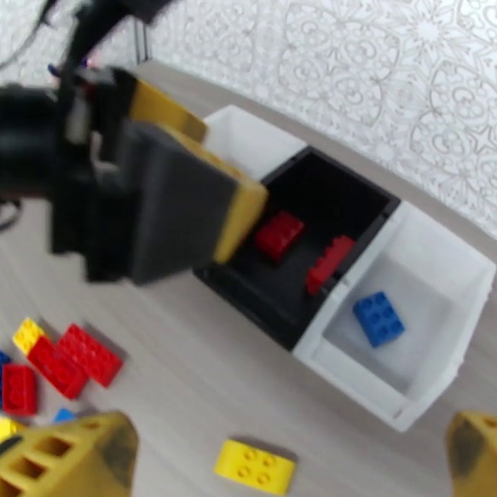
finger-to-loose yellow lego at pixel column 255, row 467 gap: 19.7 cm
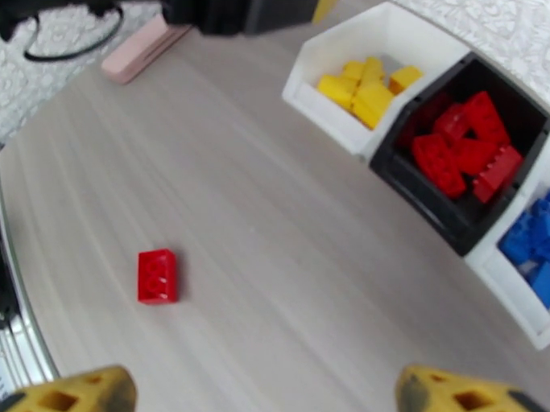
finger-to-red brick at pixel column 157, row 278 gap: 22.9 cm
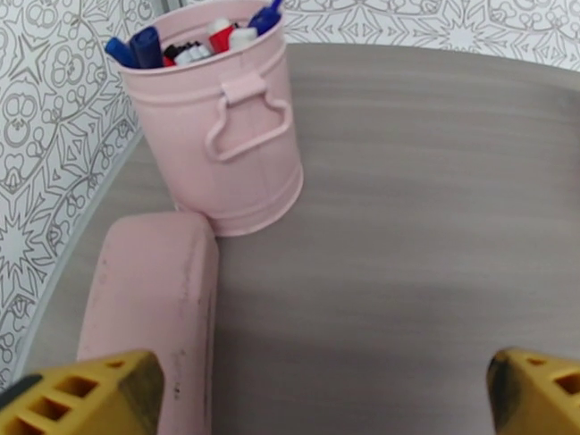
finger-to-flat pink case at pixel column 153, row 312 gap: 10.8 cm
